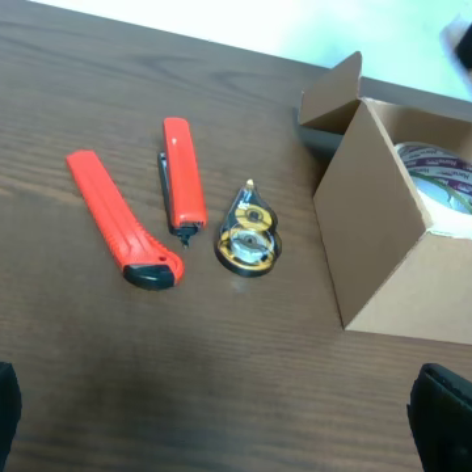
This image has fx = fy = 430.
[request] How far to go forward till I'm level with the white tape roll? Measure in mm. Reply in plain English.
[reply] The axial distance from the jaws to the white tape roll is 208 mm.
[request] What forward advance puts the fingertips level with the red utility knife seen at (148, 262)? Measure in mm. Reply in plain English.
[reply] The forward offset of the red utility knife seen at (148, 262) from the gripper's fingertips along the tool axis is 162 mm.
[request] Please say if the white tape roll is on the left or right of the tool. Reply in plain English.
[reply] Horizontally, the white tape roll is offset from the gripper to the right.
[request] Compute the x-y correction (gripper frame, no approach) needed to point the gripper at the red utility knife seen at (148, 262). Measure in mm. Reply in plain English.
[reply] The sideways and vertical offset from the gripper's axis to the red utility knife seen at (148, 262) is 39 mm to the left and 60 mm down.
